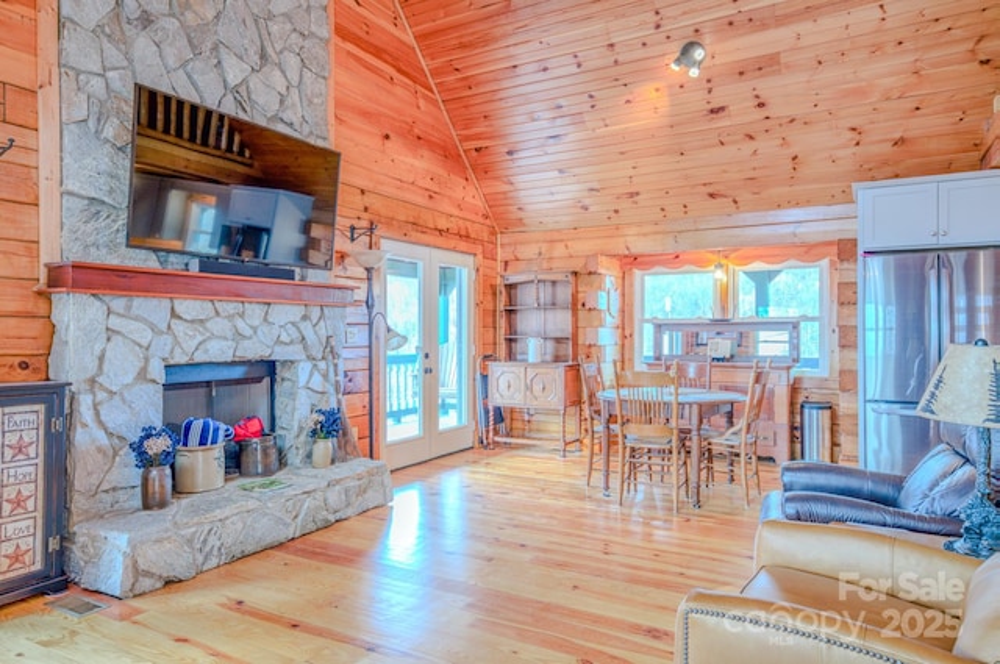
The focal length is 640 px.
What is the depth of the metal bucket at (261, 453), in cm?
414.1
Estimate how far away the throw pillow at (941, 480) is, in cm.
247.5
